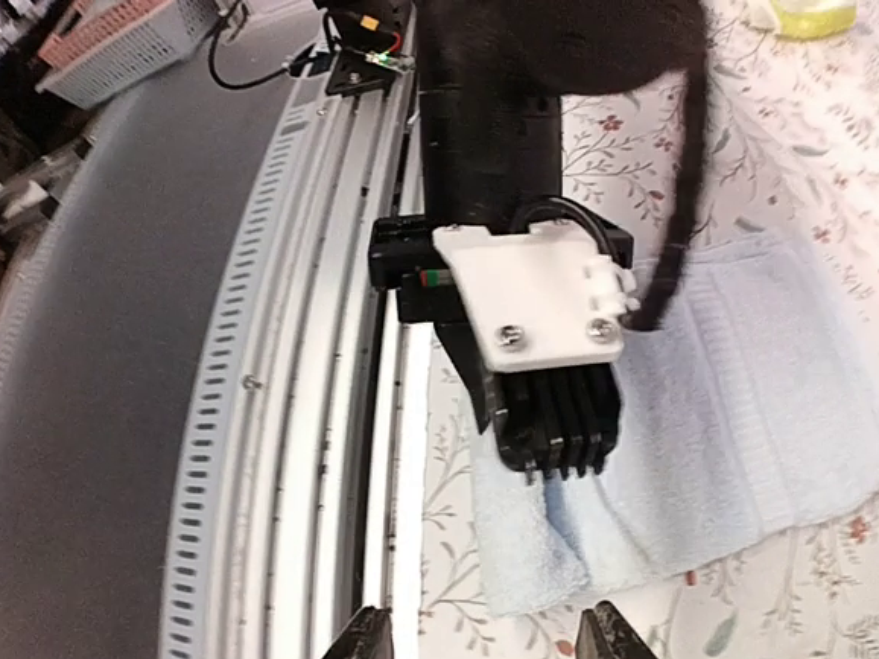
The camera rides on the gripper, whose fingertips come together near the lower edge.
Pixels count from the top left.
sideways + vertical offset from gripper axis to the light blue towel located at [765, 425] Right 0.155m, down 0.051m
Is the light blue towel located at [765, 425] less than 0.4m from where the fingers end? Yes
